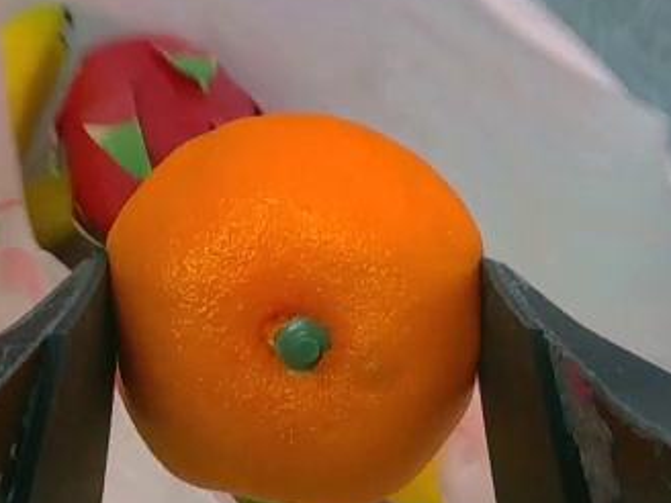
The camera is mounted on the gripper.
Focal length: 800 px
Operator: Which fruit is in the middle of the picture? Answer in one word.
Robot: Orange
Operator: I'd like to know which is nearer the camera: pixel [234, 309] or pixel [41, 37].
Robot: pixel [234, 309]
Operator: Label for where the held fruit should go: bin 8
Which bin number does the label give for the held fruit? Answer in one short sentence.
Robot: The held fruit should go in bin 8.
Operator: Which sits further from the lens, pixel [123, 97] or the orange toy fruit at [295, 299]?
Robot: pixel [123, 97]
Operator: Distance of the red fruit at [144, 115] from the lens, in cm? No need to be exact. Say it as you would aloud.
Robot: thirty-three centimetres
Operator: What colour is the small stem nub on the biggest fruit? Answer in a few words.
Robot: Dark green
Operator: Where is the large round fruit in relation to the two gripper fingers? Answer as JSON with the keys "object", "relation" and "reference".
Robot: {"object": "large round fruit", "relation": "between", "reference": "gripper fingers"}
